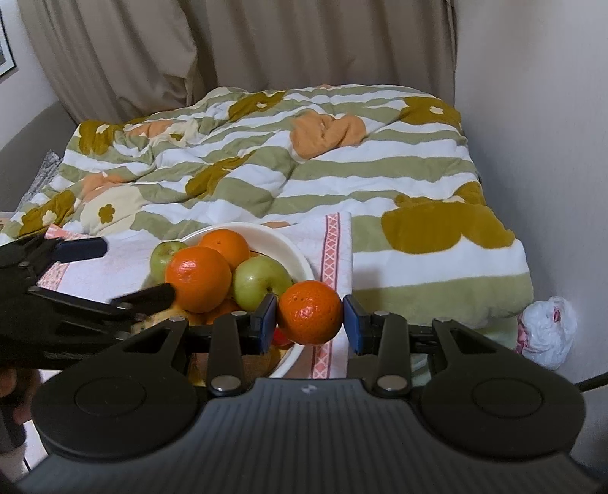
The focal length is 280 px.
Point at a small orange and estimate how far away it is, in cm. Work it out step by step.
Position in the image: (309, 312)
Endpoints: (310, 280), (310, 344)
Apparent span = 344 - 280 = 64 px
Real span ~ 3.1 cm
Distance from the camera = focal length * real span / apparent span = 280 * 3.1 / 64 = 13.6 cm
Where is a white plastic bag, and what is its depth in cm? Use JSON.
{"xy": [539, 328], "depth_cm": 41.0}
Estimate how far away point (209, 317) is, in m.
0.23
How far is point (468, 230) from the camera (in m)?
0.38
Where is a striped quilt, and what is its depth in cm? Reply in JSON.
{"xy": [383, 155], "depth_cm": 68.9}
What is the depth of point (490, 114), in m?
0.71
